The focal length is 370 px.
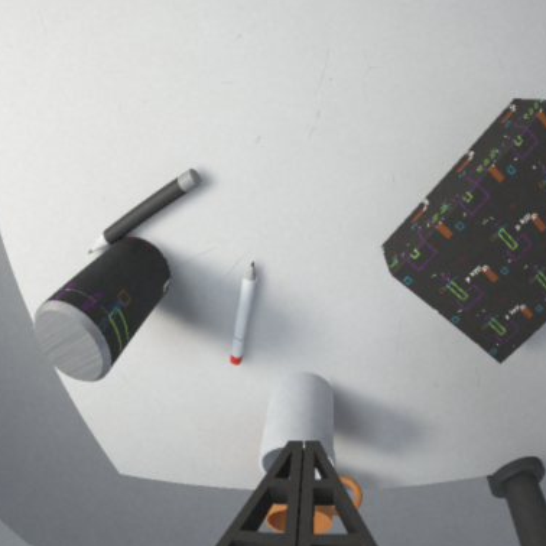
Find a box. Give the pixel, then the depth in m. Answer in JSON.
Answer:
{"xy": [509, 230], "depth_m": 0.210}

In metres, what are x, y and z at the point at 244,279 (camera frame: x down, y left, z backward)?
(0.005, 0.023, -0.305)

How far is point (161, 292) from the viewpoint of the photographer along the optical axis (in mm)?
303

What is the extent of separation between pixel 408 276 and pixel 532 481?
409 millimetres

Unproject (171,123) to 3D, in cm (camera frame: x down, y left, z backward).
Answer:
(-11.7, 8.3, -26.7)

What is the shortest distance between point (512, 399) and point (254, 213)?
0.348 metres

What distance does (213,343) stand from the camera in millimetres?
353

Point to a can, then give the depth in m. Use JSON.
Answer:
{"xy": [101, 308], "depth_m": 0.223}

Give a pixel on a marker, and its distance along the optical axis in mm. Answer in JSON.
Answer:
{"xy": [243, 315], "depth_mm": 319}

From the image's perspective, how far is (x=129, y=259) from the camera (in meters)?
0.275

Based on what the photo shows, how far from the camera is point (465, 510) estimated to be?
162.6 centimetres

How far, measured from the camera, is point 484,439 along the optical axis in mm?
372

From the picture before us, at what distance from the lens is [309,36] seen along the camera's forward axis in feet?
0.739

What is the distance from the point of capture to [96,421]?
44.7 centimetres

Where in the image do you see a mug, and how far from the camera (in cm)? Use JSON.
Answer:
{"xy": [298, 416], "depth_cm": 29.8}

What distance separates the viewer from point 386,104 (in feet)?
0.783
